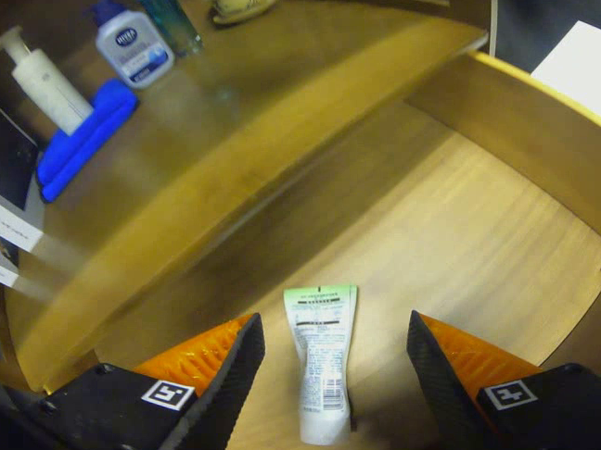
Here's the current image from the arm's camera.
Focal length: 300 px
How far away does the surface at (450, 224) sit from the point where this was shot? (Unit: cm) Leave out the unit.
22.1
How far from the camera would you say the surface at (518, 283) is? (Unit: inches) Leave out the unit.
7.1
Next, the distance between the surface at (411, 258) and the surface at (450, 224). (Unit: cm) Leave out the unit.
4.5
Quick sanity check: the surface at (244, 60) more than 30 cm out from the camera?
No.
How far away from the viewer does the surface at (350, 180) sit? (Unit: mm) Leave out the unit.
271
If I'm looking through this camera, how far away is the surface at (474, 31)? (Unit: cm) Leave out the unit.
15.3
